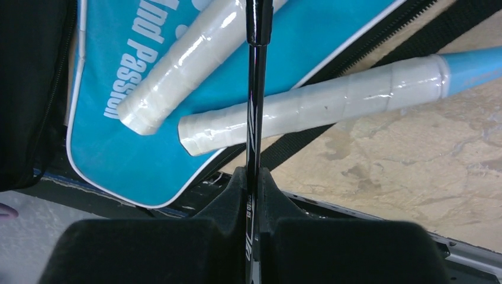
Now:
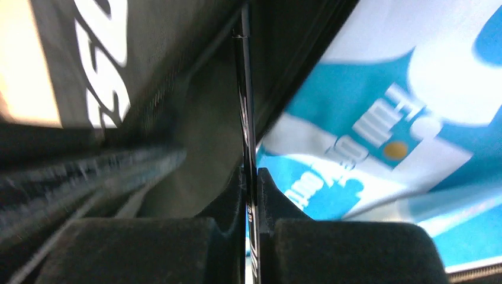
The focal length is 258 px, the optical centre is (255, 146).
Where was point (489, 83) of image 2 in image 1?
out of view
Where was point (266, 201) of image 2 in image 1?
on the gripper
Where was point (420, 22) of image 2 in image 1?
out of view
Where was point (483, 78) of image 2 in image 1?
out of view
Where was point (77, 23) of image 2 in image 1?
out of view
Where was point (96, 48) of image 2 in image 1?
out of view
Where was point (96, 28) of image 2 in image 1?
out of view
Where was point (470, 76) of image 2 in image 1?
out of view
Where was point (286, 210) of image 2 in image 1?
on the gripper
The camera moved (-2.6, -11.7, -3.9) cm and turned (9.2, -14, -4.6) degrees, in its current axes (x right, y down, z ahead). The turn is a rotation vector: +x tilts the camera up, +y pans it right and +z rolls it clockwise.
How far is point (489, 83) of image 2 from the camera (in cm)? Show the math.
In image 1: out of view, so can't triangulate
Estimated depth ≈ 10.8 cm
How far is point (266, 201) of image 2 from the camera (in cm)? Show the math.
In image 1: it moves with the camera, so can't triangulate
Estimated depth ≈ 9.3 cm
